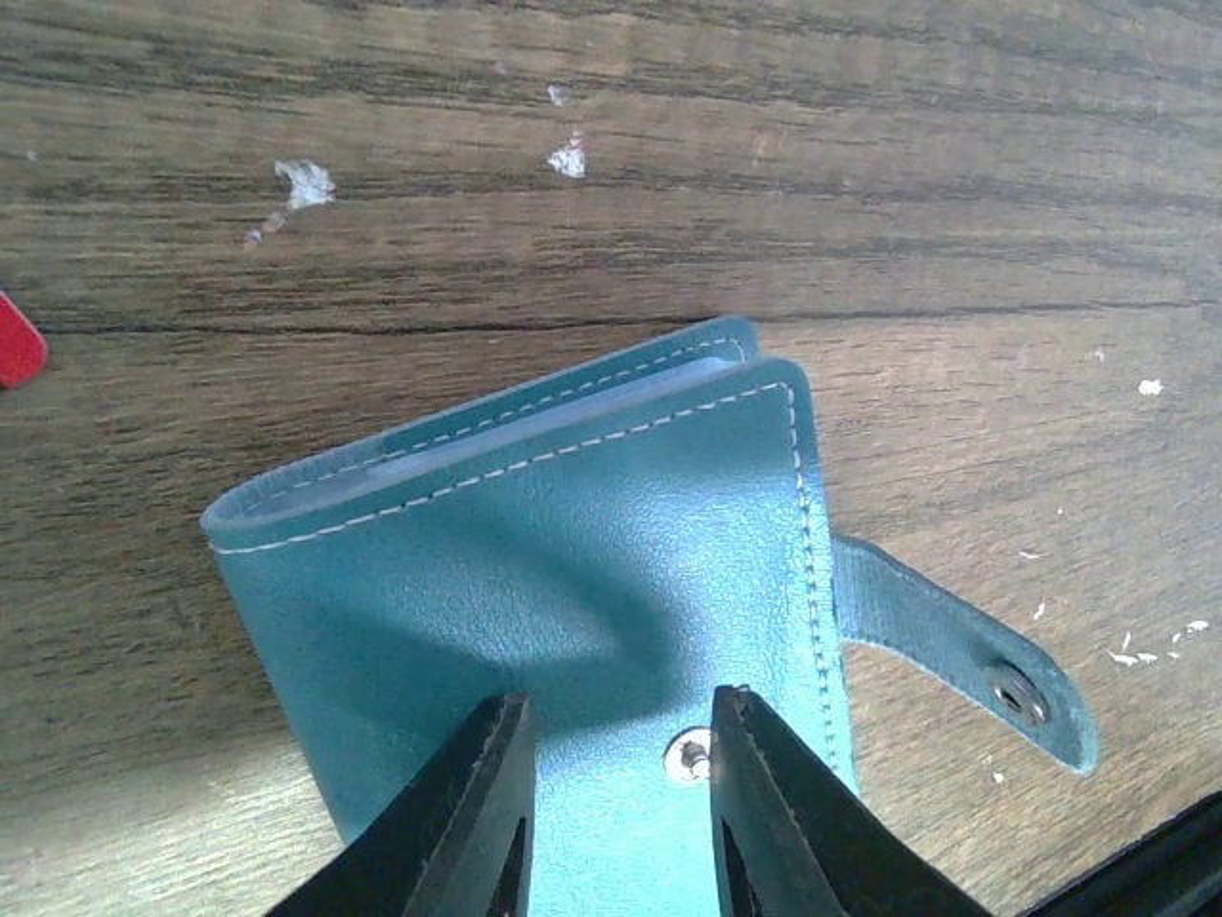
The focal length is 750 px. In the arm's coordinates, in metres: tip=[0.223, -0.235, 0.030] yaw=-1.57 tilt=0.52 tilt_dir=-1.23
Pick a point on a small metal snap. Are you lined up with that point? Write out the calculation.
Small metal snap: pixel (684, 759)
Where the gripper would land: (617, 730)
Offset right in the picture ≈ 0.010 m
Offset up in the picture ≈ -0.007 m
Picture right, in the arm's axes = (cos(yaw), sin(yaw)) = (cos(-1.57), sin(-1.57)) = (0.001, -1.000)
Picture up, in the arm's axes = (-sin(yaw), cos(yaw)) = (1.000, 0.001)
Move = offset right × picture right + offset up × picture up = 0.010 × (0.001, -1.000) + (-0.007) × (1.000, 0.001) = (-0.007, -0.010) m
Goal = tip + move = (0.223, -0.235) + (-0.007, -0.010) = (0.216, -0.245) m
Distance to move = √((-0.007)² + (-0.010)²) = 0.012 m
Lined up (within 0.02 m)? 0.012 < 0.02, so yes
